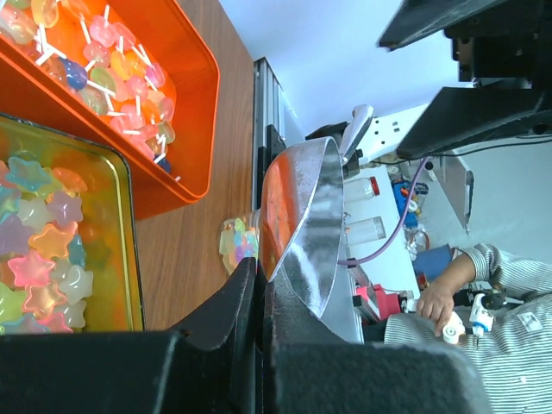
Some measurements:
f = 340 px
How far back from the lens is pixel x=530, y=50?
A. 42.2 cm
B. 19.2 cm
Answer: B. 19.2 cm
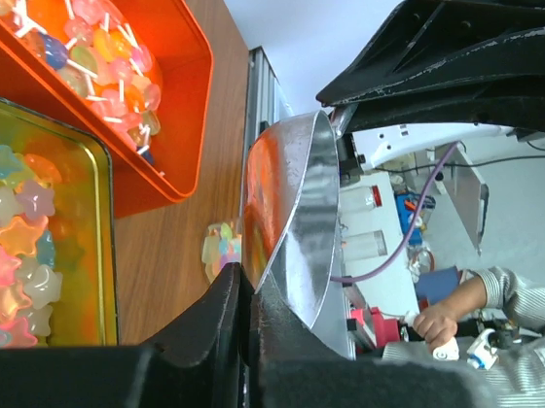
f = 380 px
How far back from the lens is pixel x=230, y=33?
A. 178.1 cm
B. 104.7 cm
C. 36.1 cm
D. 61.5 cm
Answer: D. 61.5 cm
